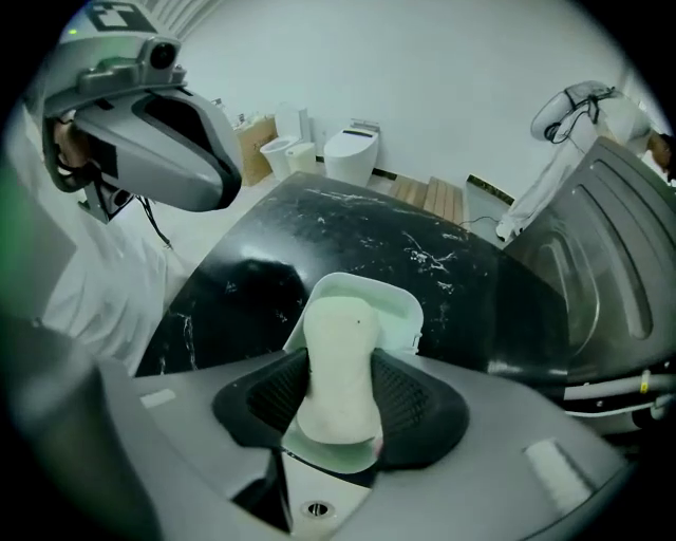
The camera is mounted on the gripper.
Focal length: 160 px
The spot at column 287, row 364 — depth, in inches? Close to 3.0 in.
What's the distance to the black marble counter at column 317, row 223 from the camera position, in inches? It's roughly 6.8 in from the lens.
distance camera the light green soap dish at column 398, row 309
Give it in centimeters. That's 11.5 cm.
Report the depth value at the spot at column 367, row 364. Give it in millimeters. I'd estimate 94 mm.
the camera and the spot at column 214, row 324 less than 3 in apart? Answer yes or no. no
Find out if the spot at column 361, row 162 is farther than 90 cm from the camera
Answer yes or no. yes
